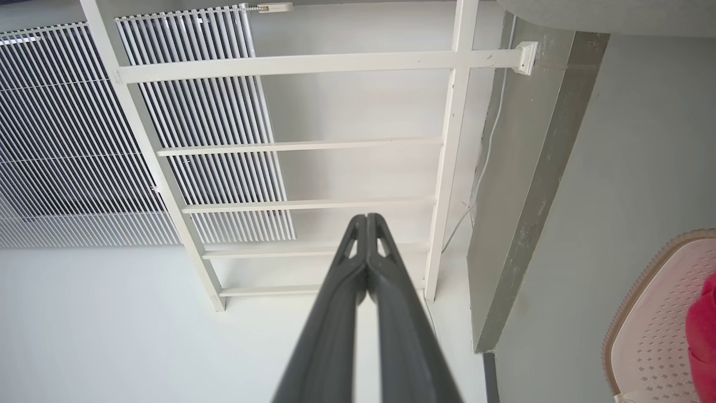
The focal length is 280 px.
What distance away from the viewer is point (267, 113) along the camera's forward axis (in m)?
0.809

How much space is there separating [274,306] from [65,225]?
1043mm

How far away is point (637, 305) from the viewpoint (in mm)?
344

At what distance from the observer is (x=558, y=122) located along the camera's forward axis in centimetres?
58.9

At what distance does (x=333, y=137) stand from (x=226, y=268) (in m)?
0.735

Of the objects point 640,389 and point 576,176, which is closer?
point 640,389

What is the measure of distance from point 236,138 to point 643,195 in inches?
38.21

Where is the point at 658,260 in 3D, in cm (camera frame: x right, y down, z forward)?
(36.9, 7.4, 31.7)

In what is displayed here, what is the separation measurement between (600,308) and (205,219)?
1.192 m

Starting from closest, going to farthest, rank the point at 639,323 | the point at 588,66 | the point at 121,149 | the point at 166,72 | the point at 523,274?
the point at 639,323
the point at 588,66
the point at 166,72
the point at 523,274
the point at 121,149

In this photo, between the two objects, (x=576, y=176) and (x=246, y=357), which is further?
(x=246, y=357)

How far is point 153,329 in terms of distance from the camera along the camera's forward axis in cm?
113.3

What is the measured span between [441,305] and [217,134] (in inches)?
40.07

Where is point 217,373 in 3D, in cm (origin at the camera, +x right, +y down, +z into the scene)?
(-55.0, 68.7, 107.1)

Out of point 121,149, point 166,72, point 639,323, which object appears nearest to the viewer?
point 639,323

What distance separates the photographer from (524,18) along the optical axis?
401mm

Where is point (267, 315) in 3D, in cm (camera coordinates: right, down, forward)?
(-37.0, 48.1, 114.0)

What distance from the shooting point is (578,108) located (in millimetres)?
572

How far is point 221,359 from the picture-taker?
1.088 m

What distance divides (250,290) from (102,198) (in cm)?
73.8

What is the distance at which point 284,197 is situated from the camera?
97.3 cm

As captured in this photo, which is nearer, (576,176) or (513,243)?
(576,176)

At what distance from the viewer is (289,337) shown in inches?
43.53
